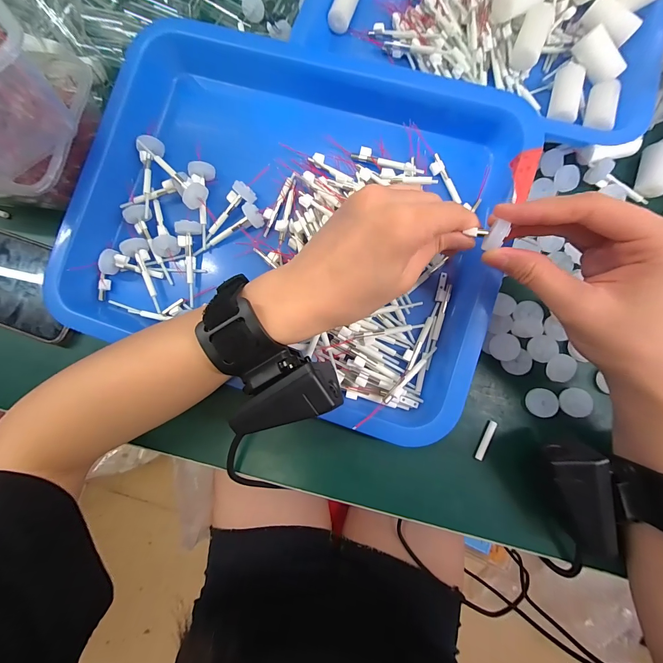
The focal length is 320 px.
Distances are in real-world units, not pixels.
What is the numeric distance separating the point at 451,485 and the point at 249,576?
305 millimetres

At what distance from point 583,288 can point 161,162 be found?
11.81 inches

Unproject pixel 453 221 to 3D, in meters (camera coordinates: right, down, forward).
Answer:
(0.067, -0.061, 0.172)

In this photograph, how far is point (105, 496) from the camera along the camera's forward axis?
898 millimetres

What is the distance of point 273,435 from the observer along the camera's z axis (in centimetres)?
25.5

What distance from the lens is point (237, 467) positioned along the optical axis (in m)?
0.251

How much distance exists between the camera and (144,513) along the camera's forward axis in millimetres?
932

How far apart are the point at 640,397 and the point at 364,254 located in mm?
170

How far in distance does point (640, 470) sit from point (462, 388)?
10.4 cm

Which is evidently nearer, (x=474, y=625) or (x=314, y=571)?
(x=314, y=571)

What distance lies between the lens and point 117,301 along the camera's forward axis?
273 mm

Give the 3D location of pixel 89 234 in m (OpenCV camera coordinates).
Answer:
(-0.199, -0.080, 0.257)

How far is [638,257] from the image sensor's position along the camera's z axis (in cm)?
15.7

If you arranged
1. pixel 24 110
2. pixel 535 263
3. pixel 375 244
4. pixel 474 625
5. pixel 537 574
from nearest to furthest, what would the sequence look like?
pixel 375 244, pixel 535 263, pixel 24 110, pixel 474 625, pixel 537 574

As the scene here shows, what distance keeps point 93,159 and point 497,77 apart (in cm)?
33.7

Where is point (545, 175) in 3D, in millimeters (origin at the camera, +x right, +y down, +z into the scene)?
(184, -135, 271)

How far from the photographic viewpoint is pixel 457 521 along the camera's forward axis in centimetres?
24.2

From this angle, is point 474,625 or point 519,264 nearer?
point 519,264

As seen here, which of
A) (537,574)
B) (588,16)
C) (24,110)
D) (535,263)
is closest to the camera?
(535,263)

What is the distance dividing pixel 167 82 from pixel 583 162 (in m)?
0.366

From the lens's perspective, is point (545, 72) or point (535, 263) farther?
point (545, 72)

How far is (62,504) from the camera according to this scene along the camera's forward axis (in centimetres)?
19.1

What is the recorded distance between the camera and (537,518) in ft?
0.786
